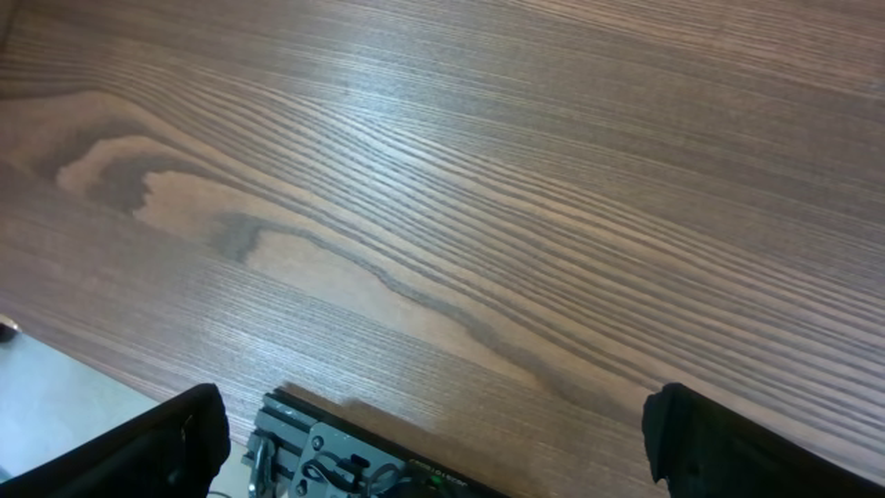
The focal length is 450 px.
The distance from the fingertips to the mount rail near <346, 454> is 279 millimeters.
